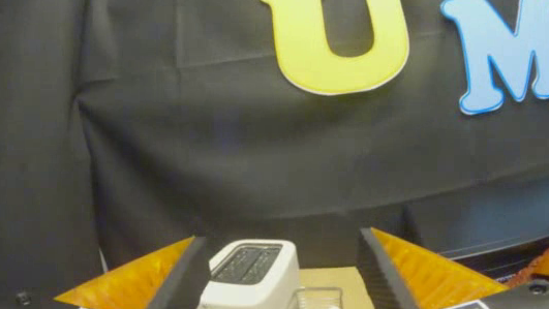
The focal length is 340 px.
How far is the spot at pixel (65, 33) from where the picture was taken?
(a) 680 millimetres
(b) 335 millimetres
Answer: a
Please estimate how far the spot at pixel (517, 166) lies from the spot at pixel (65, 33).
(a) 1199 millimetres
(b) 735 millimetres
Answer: a
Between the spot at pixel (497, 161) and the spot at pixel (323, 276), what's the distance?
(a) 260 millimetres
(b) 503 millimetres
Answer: b
